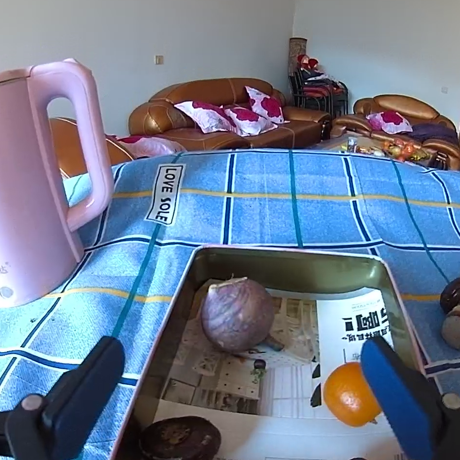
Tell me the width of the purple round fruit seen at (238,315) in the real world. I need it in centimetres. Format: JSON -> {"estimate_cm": 5.0}
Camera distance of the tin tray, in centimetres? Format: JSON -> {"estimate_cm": 22.7}
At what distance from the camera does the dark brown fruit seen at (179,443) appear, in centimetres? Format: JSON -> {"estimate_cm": 12.2}
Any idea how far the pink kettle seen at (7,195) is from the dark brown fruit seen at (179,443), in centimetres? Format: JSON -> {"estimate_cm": 23.9}
